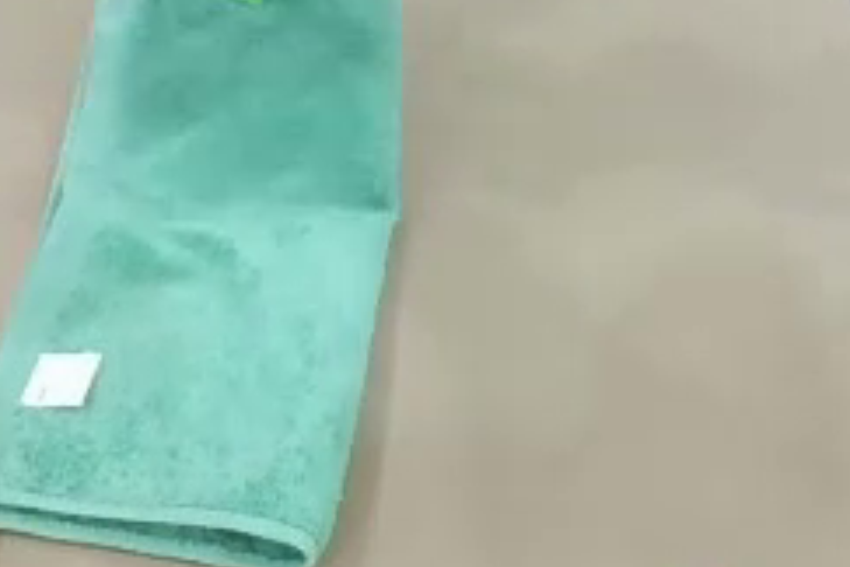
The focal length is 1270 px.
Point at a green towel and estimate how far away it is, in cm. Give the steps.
Position in the image: (222, 208)
Edge pixels: (45, 238), (374, 303)
Apparent size = sqrt((374 - 45)^2 + (303 - 238)^2) = 335 px
Actual size: about 16.9 cm
Distance = focal length * actual size / apparent size = 1270 * 16.9 / 335 = 64.1 cm
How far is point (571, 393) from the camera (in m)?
0.585
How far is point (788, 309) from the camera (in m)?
0.634
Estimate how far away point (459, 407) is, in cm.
57.6
